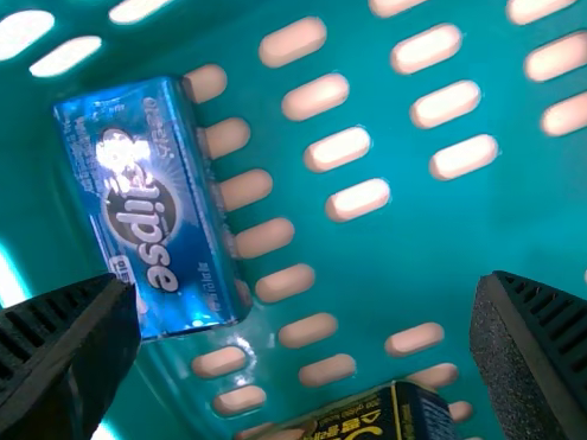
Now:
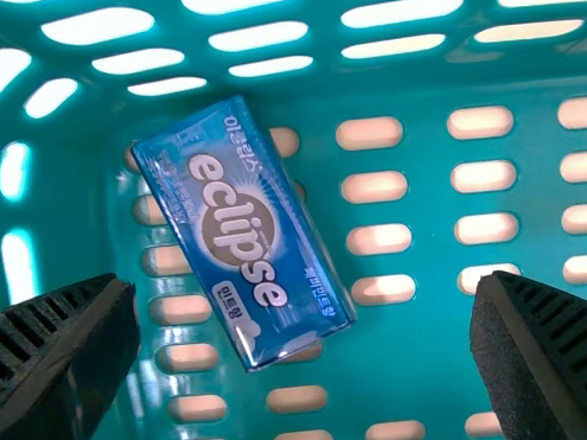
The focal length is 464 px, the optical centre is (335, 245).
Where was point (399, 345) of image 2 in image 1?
[390, 252]
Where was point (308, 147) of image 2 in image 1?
[236, 77]
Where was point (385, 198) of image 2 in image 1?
[331, 105]
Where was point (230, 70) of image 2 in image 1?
[123, 20]
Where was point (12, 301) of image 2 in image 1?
[6, 303]
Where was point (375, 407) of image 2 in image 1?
[385, 319]
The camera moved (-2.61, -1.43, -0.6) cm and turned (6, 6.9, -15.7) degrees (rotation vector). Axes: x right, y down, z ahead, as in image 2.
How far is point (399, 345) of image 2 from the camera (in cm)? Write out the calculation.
Match in image 1: (390, 252)
Lens distortion: small
Without the rotation = (390, 252) rotated by (-6, -6.9, 15.7) degrees = (324, 307)
Shift in x = 324 - 399 = -75 px
Pixels from centre = 324 - 335 = -11 px
Depth = (focal length * move right - pixels from centre * move ahead) / shift = (464 * (-2.61) - (-11) * (-0.6)) / (-75) = (-1211.04 - 6.6) / (-75) = -1217.64 / (-75) = 16.2 cm
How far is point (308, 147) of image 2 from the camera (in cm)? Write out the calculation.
Match in image 1: (236, 77)
Lens distortion: small
Without the rotation = (236, 77) rotated by (-6, -6.9, 15.7) degrees = (224, 98)
Shift in x = 224 - 308 = -84 px
Pixels from centre = 224 - 335 = -111 px
Depth = (focal length * move right - pixels from centre * move ahead) / shift = (464 * (-2.61) - (-111) * (-0.6)) / (-84) = (-1211.04 - 66.6) / (-84) = -1277.64 / (-84) = 15.2 cm
